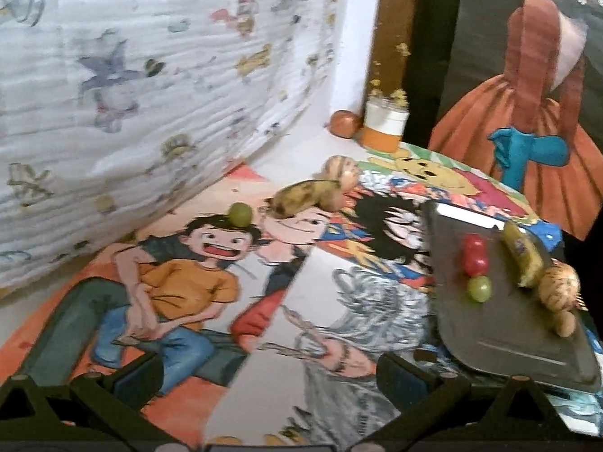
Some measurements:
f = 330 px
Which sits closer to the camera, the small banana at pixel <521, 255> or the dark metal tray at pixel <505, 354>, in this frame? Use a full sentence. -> Of the dark metal tray at pixel <505, 354> and the small banana at pixel <521, 255>, the one nearer the lens is the dark metal tray.
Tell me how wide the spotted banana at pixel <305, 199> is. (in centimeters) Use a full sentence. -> The span of the spotted banana at pixel <305, 199> from edge to edge is 3.3 centimeters.
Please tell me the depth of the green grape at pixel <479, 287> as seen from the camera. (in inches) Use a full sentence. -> Along the camera's viewing axis, the green grape at pixel <479, 287> is 11.0 inches out.
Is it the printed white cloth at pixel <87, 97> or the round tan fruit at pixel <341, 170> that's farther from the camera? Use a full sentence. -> Between the round tan fruit at pixel <341, 170> and the printed white cloth at pixel <87, 97>, the one that lies farther from the camera is the round tan fruit.
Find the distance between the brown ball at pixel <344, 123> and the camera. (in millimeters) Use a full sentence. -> Relative to the camera, the brown ball at pixel <344, 123> sits at a depth of 627 millimeters.
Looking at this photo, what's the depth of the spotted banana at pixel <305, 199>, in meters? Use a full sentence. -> The distance from the camera to the spotted banana at pixel <305, 199> is 0.367 meters.
